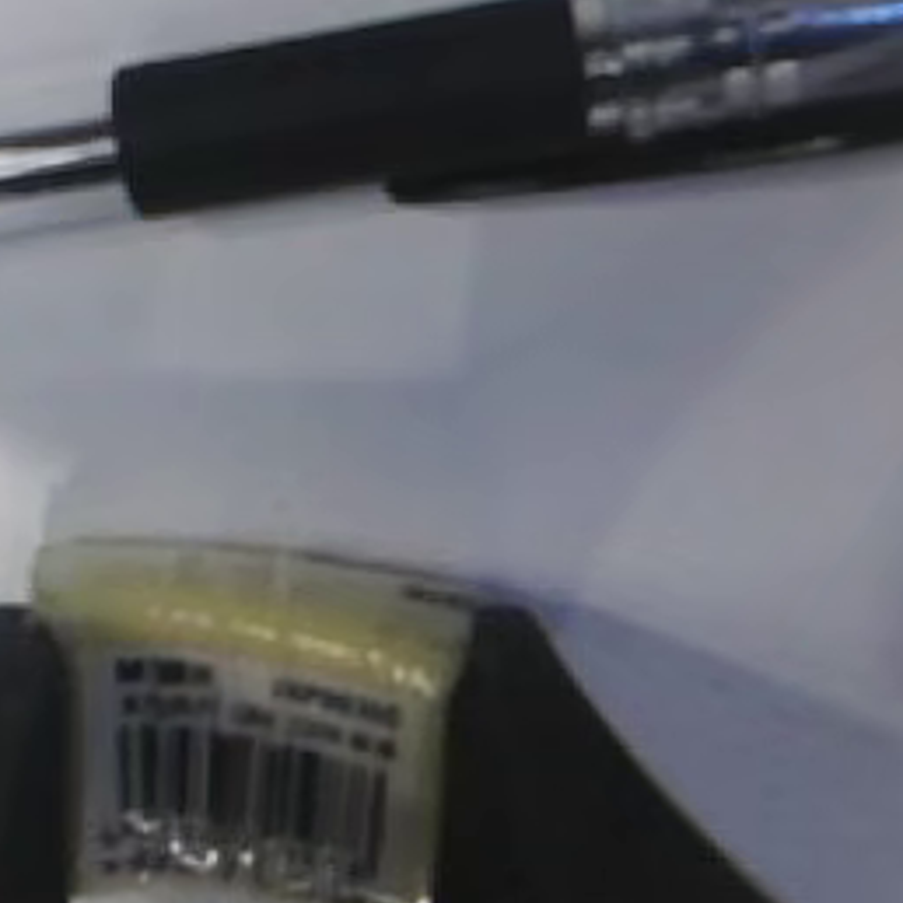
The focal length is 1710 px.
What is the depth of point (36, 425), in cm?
12.0
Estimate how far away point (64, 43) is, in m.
0.112
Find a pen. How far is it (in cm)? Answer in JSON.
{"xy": [187, 127], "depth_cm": 10.5}
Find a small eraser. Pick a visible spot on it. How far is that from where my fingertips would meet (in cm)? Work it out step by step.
Where the fingertips would meet: pixel (244, 654), depth ≈ 12.1 cm
Small eraser: pixel (257, 764), depth ≈ 11.1 cm
Forward = object depth − fingertip depth = 11.1 − 12.1 = -1.0 cm
Right of the fingertips ≈ 0.1 cm
Down from the fingertips ≈ 0.5 cm
Distance = √(forward² + right² + down²) = √((-1.0)² + 0.1² + 0.5²) = 1.1 cm
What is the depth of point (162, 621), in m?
0.110
